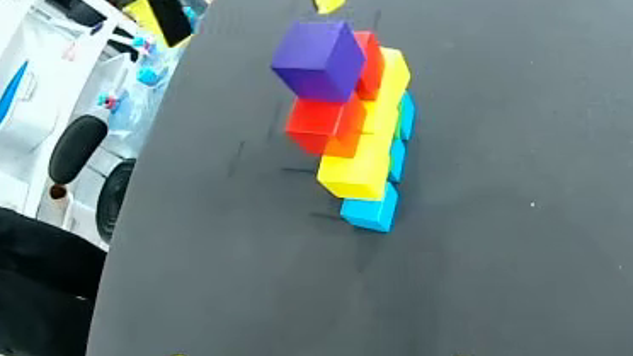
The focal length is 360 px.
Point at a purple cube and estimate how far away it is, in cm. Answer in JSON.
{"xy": [320, 55], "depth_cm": 14.4}
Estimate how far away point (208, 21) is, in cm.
45.3
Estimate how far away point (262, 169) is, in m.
0.333
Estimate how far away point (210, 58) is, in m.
0.421
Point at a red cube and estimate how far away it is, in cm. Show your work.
Location: (320, 126)
Endpoints: (288, 122), (361, 125)
Span in the image = sqrt((361 - 288)^2 + (125 - 122)^2) = 73 px
Physical span: about 3.8 cm
Distance = focal length * physical span / span in the image = 360 * 3.8 / 73 = 18.7 cm
